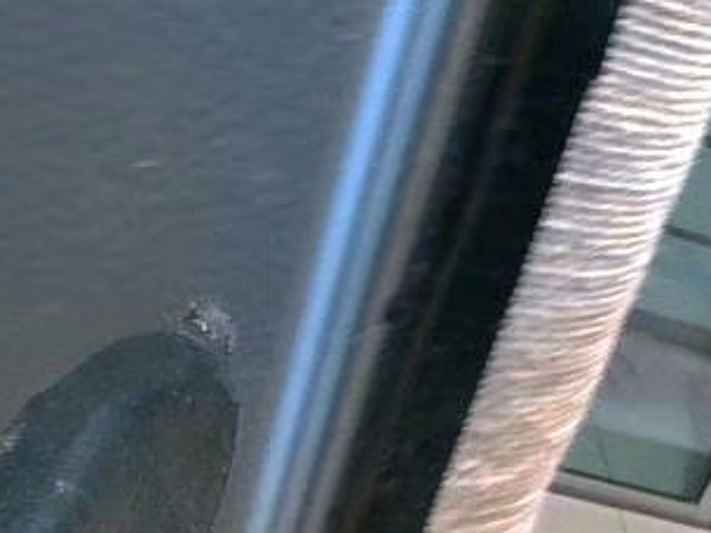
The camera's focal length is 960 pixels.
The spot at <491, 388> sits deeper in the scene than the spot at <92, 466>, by 4.2 centimetres.
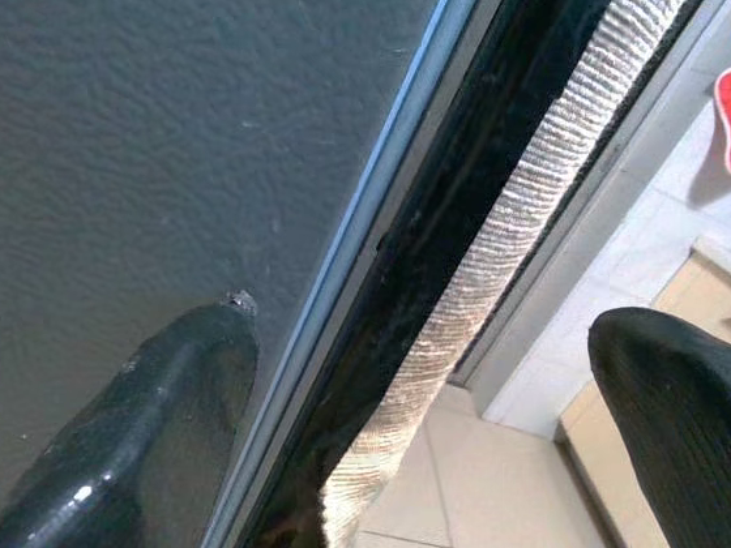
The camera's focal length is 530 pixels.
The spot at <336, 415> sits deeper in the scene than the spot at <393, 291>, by 2.4 centimetres.
